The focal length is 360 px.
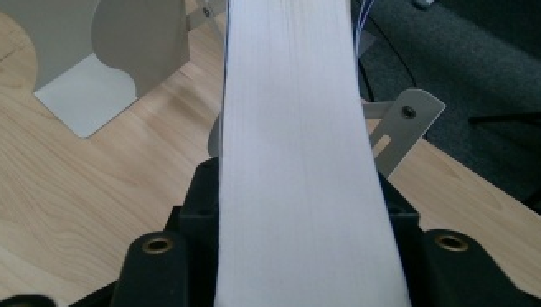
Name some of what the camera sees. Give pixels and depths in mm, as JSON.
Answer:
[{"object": "white page block", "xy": [299, 126], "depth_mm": 83}]

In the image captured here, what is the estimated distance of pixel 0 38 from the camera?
0.404 meters

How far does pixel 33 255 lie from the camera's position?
30.5 centimetres

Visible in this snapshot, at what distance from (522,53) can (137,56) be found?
1.627 metres

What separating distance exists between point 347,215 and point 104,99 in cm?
37.3

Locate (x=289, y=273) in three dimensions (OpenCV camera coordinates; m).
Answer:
(0.004, 0.023, 0.068)

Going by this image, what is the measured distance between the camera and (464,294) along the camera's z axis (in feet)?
0.188

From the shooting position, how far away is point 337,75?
90 mm

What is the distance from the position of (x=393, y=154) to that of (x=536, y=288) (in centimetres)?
22.8

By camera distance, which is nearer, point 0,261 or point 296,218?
point 296,218

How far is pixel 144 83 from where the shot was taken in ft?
1.172

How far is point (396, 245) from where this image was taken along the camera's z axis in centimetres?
7.8

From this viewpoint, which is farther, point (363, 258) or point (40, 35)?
point (40, 35)

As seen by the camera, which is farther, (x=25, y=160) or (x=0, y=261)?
(x=25, y=160)

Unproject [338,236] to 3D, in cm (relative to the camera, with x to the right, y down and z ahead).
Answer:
(1.4, 1.7, 7.2)

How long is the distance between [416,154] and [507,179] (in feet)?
3.255

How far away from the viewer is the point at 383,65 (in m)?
1.348

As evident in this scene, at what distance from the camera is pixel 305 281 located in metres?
0.067
